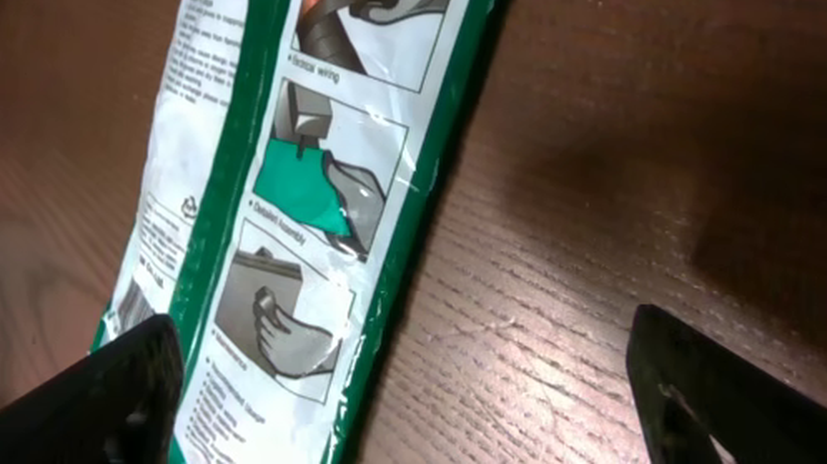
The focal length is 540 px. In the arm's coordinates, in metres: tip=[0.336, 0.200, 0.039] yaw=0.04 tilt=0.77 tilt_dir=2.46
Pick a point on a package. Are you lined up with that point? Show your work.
Package: at (275, 278)
Spot straight below the gripper: (513, 310)
Offset right in the picture ~ -0.070 m
Offset up in the picture ~ 0.003 m
Picture right, in the arm's axes = (cos(yaw), sin(yaw)) = (cos(0.04), sin(0.04)) = (0.999, 0.040)
Picture up, in the arm's axes = (-sin(yaw), cos(yaw)) = (-0.040, 0.999)
Move = offset right * picture right + offset up * picture up = -0.070 * (0.999, 0.040) + 0.003 * (-0.040, 0.999) = (-0.070, 0.000) m
New position = tip + move = (0.336, 0.200) + (-0.070, 0.000) = (0.266, 0.200) m
Distance to move = sqrt((-0.070)**2 + 0.000**2) = 0.070 m
Lined up (within 0.02 m)? 0.070 >= 0.02, so no
